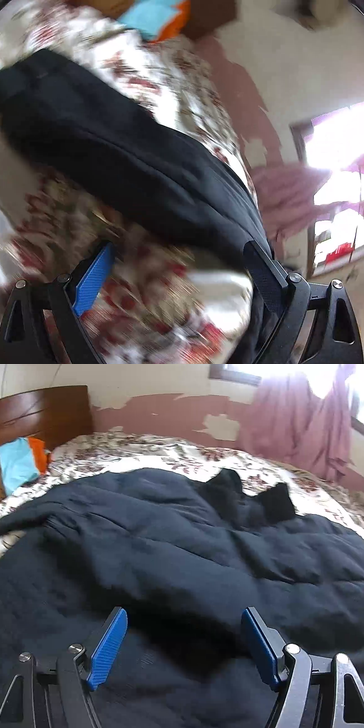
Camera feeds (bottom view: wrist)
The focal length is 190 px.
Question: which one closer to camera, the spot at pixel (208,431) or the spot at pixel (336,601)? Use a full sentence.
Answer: Comparing the spot at pixel (208,431) and the spot at pixel (336,601), the smaller distance from the camera belongs to the spot at pixel (336,601).

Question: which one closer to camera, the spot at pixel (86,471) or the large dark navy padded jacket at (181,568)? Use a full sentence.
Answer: Comparing the spot at pixel (86,471) and the large dark navy padded jacket at (181,568), the smaller distance from the camera belongs to the large dark navy padded jacket at (181,568).

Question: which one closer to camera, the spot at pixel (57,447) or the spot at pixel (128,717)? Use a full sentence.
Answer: Comparing the spot at pixel (57,447) and the spot at pixel (128,717), the smaller distance from the camera belongs to the spot at pixel (128,717).

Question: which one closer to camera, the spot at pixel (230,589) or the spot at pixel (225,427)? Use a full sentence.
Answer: Comparing the spot at pixel (230,589) and the spot at pixel (225,427), the smaller distance from the camera belongs to the spot at pixel (230,589).

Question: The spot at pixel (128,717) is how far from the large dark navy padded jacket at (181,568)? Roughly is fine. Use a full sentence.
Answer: The large dark navy padded jacket at (181,568) and the spot at pixel (128,717) sit about 145 mm from each other.

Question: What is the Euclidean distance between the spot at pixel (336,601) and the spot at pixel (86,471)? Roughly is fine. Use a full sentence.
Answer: The actual distance between the spot at pixel (336,601) and the spot at pixel (86,471) is close to 855 mm.

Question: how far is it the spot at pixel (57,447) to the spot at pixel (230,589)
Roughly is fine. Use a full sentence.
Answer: The Euclidean distance from the spot at pixel (57,447) to the spot at pixel (230,589) measures 1244 mm.

